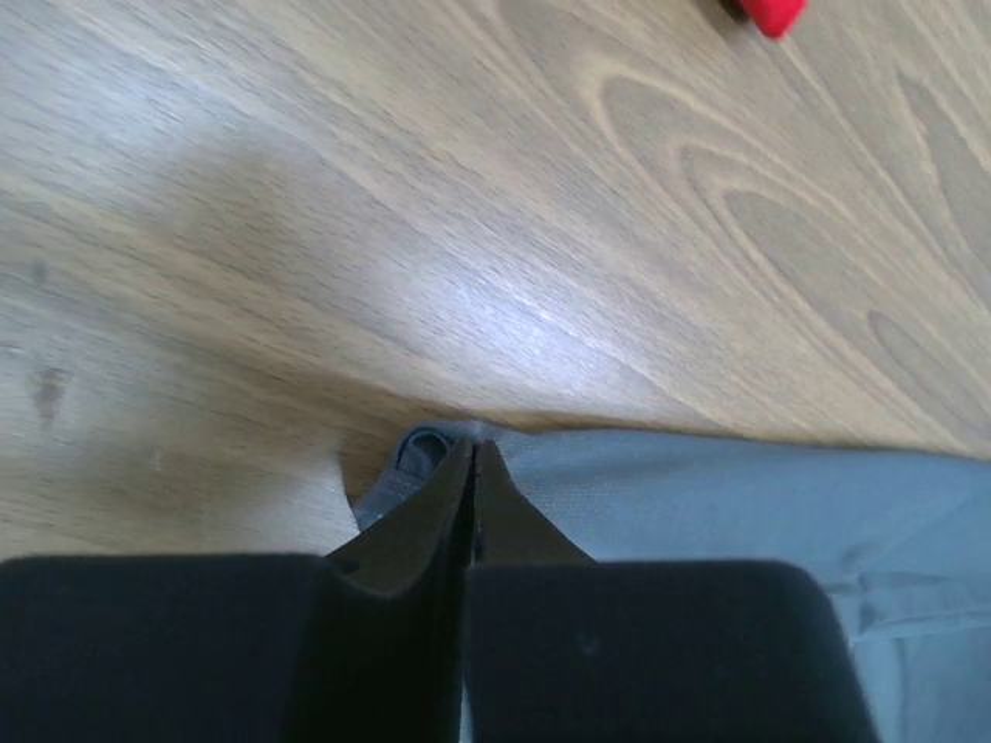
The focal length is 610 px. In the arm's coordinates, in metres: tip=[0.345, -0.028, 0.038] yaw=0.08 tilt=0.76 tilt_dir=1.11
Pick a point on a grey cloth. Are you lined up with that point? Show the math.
Grey cloth: at (889, 527)
Spot straight below the gripper: (438, 427)
Error right in the image: about 0.216 m
Error up in the image: about -0.080 m
Image right, in the arm's axes = (cos(yaw), sin(yaw)) = (cos(0.08), sin(0.08)) = (0.997, 0.080)
Image up, in the arm's axes = (-sin(yaw), cos(yaw)) = (-0.080, 0.997)
Move = error right * image right + error up * image up = 0.216 * (0.997, 0.080) + (-0.080) * (-0.080, 0.997) = (0.222, -0.062) m
New position = tip + move = (0.345, -0.028) + (0.222, -0.062) = (0.567, -0.090) m
Distance to move = sqrt(0.222^2 + (-0.062)^2) = 0.230 m
Lined up (within 0.02 m)? 0.230 >= 0.02, so no
